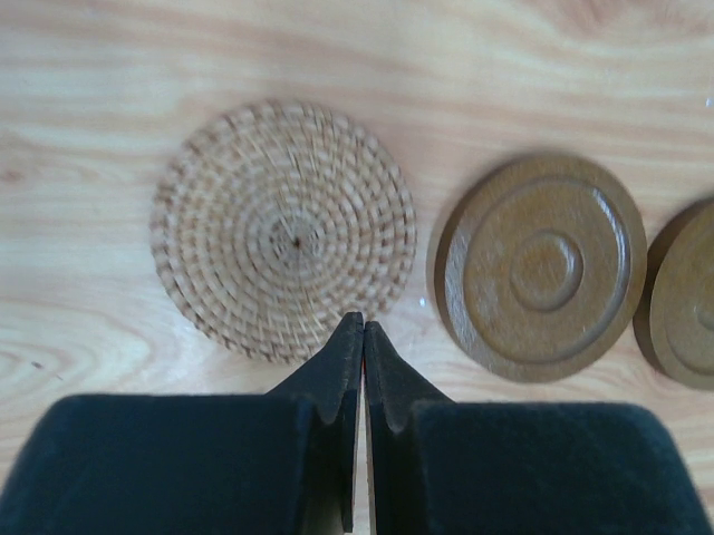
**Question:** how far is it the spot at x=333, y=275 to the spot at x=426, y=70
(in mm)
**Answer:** 96

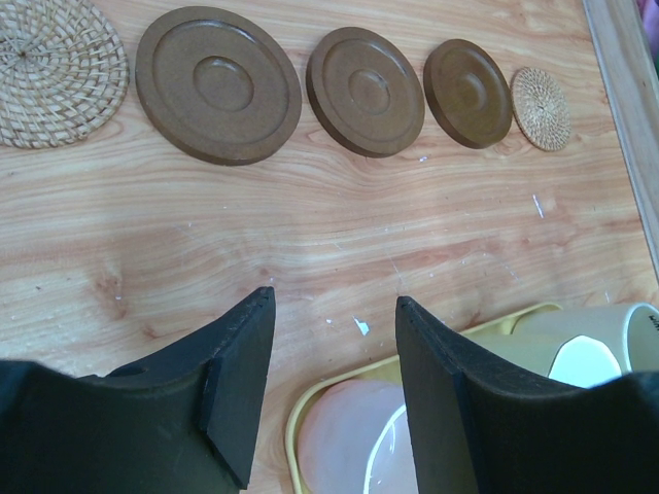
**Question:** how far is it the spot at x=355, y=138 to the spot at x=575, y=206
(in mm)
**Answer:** 297

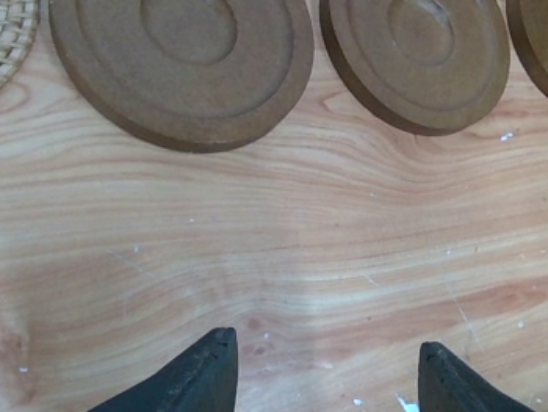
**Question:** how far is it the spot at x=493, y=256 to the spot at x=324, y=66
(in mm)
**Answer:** 128

